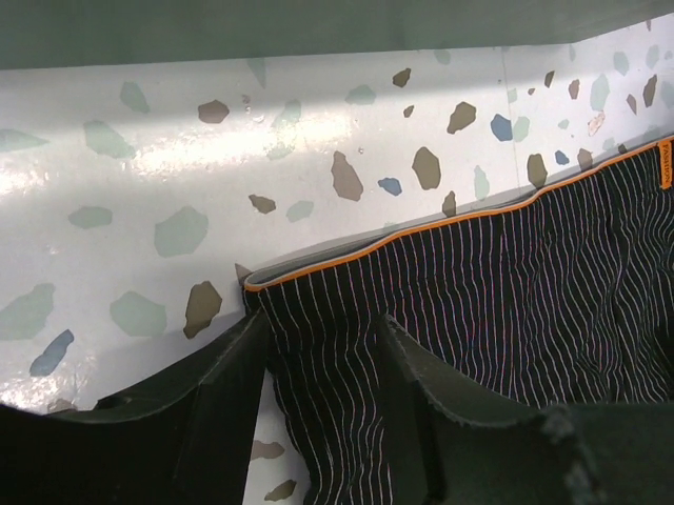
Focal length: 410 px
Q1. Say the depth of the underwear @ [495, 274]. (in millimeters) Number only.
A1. 199

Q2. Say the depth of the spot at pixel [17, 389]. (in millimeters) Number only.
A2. 123

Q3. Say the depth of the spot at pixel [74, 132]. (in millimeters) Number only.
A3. 123

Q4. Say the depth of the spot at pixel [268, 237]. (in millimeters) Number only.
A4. 153

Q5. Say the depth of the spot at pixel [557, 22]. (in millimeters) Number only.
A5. 153

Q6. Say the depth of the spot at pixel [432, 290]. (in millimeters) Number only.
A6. 184

